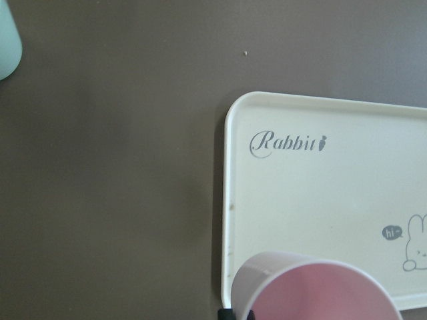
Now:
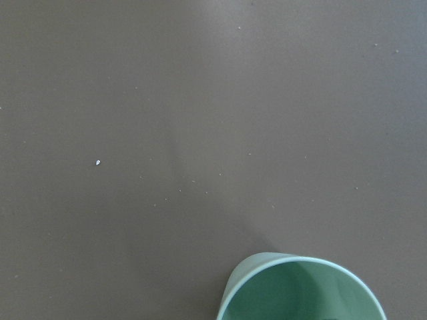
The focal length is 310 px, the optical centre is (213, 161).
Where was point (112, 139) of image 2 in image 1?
out of view
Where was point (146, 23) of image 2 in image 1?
out of view
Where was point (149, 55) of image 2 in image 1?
out of view
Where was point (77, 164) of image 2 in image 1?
out of view
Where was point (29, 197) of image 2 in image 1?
out of view
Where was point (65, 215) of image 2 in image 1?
out of view
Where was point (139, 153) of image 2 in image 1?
out of view
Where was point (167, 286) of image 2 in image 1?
out of view
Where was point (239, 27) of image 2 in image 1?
out of view
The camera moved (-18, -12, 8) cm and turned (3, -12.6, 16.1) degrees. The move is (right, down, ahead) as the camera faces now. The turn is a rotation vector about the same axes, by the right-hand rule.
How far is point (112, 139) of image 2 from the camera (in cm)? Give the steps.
In image 1: out of view, so can't triangulate
Estimated depth ≈ 22.2 cm
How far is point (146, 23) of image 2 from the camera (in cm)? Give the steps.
In image 1: out of view, so can't triangulate
Estimated depth ≈ 23.7 cm
